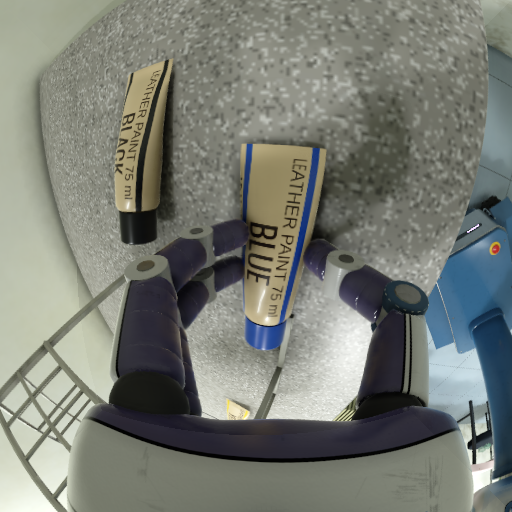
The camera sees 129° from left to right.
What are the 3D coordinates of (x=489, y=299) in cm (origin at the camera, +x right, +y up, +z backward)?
(87.1, -16.2, -51.9)

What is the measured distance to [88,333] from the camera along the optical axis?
1.135ft

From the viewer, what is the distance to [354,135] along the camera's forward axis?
9.3 cm

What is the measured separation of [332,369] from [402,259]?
12.7cm

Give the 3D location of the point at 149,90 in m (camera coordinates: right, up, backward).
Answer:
(-0.067, 0.104, -0.106)

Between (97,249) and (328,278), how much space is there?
27.7 centimetres

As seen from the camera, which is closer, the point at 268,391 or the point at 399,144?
the point at 399,144

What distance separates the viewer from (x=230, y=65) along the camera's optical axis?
0.09 metres

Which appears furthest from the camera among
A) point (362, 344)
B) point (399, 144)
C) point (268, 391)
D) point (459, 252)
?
point (459, 252)

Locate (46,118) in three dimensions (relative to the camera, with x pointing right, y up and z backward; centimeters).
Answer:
(-27.6, 18.1, -16.9)

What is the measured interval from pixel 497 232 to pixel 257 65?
834mm

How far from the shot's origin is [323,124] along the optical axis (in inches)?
3.77

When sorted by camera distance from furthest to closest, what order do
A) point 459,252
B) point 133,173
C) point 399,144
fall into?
point 459,252 → point 133,173 → point 399,144

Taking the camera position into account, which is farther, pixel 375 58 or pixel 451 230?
pixel 451 230

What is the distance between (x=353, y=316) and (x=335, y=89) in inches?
5.54

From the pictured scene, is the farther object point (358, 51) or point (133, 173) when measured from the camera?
point (133, 173)

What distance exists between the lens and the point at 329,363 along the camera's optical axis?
183 millimetres

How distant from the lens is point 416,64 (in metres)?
0.06

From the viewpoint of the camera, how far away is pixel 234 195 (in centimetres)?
13.5

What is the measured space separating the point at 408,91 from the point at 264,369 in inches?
10.30

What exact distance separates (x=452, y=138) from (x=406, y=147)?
0.03m

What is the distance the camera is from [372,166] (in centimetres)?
9.7

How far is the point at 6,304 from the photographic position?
7.17 inches
